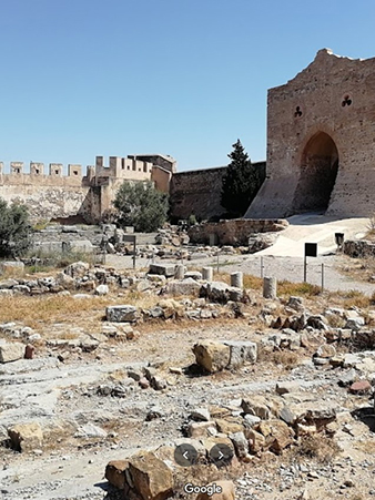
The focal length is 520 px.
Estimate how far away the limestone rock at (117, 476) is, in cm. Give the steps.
Endpoints: (118, 459), (118, 490)
Physical size: about 21.5 cm
Apparent size = 490 - 459 = 31 px
Distance = focal length * physical size / apparent size = 520 * 21.5 / 31 = 360.6 cm
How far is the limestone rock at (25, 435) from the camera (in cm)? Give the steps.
Endpoints: (7, 436), (43, 436)
Physical size: about 30.9 cm
Apparent size = 43 - 7 = 36 px
Distance = focal length * physical size / apparent size = 520 * 30.9 / 36 = 446.3 cm
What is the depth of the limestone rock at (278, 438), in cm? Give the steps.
Endpoints: (263, 420), (280, 453)
Physical size: about 29.8 cm
Apparent size = sqrt((280 - 263)^2 + (453 - 420)^2) = 37 px
Distance = focal length * physical size / apparent size = 520 * 29.8 / 37 = 418.8 cm
